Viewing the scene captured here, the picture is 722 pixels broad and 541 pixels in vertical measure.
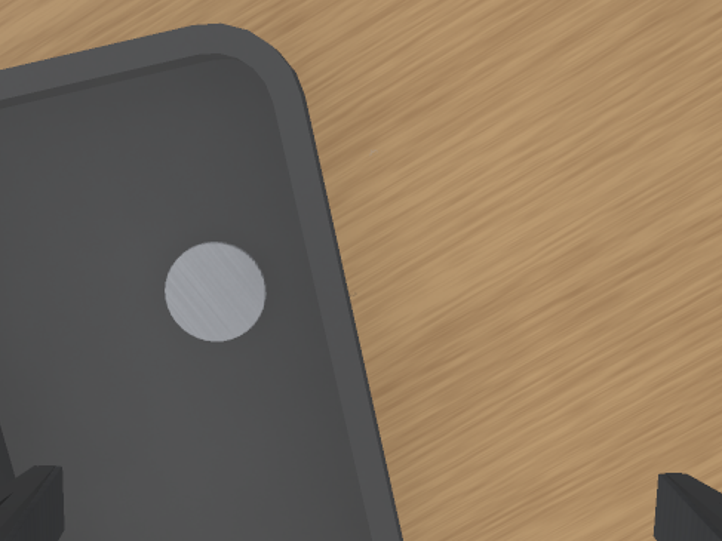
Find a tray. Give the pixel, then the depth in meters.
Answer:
(83,337), 0.197 meters

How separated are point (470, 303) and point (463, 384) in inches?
0.76

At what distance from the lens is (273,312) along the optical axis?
7.76 inches

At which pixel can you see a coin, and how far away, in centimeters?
(215, 291), 19.4 centimeters

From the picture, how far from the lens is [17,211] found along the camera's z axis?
191 millimetres

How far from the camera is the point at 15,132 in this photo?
7.41 inches

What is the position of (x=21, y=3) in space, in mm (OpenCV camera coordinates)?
(-74, -58, 186)

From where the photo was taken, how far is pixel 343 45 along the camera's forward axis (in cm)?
19.0

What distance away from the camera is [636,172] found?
0.20 meters

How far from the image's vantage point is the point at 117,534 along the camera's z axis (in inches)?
8.11

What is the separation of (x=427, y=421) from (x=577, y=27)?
94 mm

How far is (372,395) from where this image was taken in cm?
20.5

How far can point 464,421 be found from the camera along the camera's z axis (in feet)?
0.68

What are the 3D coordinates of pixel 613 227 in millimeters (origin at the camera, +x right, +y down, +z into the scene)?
(56, -10, 199)
